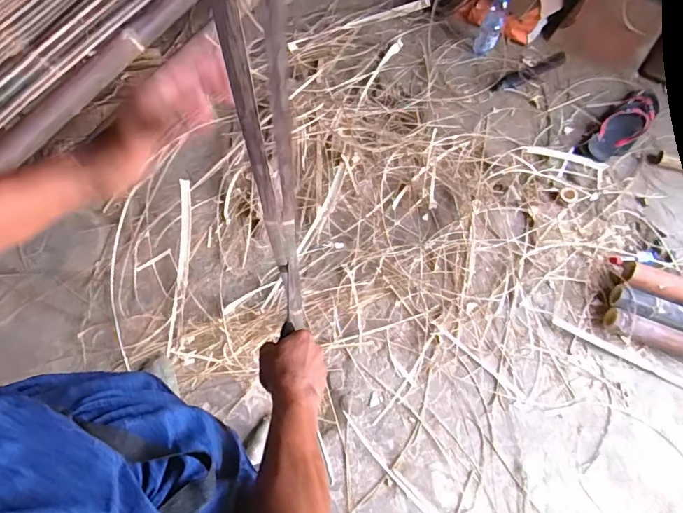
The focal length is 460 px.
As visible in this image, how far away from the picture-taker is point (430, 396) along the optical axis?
4.110ft

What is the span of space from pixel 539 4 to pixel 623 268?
871mm

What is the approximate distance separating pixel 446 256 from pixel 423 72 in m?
0.653

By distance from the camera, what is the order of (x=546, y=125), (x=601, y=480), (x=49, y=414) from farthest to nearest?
(x=546, y=125)
(x=601, y=480)
(x=49, y=414)

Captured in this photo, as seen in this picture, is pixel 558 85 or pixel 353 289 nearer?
pixel 353 289

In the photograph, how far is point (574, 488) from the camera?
3.877 feet

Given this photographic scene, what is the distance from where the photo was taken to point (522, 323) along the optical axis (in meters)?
1.316

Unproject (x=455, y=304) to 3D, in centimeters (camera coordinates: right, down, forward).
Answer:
(32.5, 13.6, 131.6)

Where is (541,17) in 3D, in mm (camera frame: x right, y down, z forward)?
(654, -780, 1513)

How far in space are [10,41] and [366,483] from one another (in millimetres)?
1455

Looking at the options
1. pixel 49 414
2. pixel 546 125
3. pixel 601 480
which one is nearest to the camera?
pixel 49 414

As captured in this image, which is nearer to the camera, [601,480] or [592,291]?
[601,480]

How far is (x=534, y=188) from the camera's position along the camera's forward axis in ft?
4.691

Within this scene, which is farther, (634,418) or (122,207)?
(122,207)

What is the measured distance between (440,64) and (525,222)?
1.999ft

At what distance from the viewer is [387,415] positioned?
4.046 feet

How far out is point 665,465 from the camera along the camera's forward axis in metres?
1.191

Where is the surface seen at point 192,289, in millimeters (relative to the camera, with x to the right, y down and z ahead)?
(-426, 95, 1326)

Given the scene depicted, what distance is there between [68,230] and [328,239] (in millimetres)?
785

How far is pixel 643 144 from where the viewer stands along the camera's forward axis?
144.3cm

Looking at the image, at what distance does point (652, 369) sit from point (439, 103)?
0.996m

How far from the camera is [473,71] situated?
5.081 feet

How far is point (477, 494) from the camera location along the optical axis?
1.175 metres
